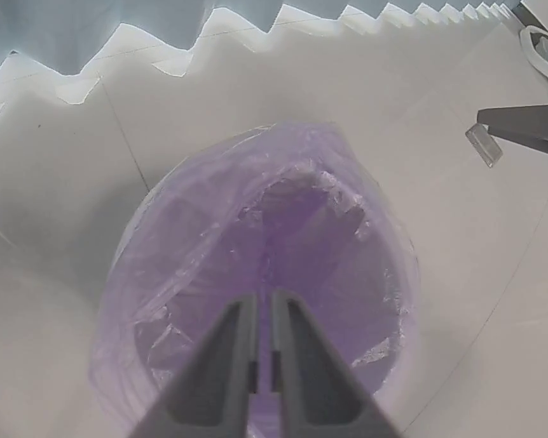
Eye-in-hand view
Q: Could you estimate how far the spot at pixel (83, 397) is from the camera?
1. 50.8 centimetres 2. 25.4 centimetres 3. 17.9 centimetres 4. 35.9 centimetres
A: 4
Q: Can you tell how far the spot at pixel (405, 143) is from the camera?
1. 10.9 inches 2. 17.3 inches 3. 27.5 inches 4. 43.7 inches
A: 3
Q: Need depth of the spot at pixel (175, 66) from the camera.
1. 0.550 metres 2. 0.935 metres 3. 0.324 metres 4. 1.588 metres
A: 1
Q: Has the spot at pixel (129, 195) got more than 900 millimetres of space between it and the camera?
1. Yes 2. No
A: 2
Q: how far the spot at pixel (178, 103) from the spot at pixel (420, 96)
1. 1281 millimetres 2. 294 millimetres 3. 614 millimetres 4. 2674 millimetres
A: 3
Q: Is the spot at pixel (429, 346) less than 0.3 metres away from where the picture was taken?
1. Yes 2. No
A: 2
